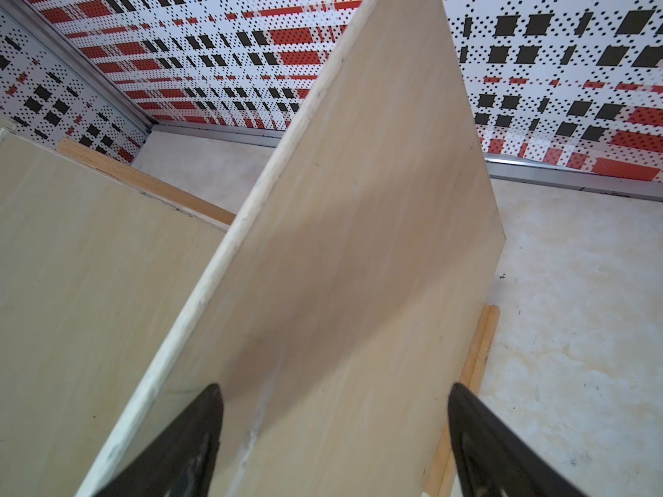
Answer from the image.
Comparing point <641, 477> with point <285, 141>, the object at greater depth is point <641, 477>.
The straight-line distance between point <640, 458> and point <636, 446> is 9 millimetres.
The depth gap between point <640, 458> and the farther point <638, 225> is 70 millimetres.
Ranking point <177, 464> and point <636, 446> by depth, the farther comes out as point <636, 446>.
The depth of point <45, 454> is 193 millimetres.
Measured point to point, point <45, 454> and point <641, 477> are 514 millimetres apart.
The 3D distance between point <638, 225> and point <285, 141> comes to 473 millimetres.
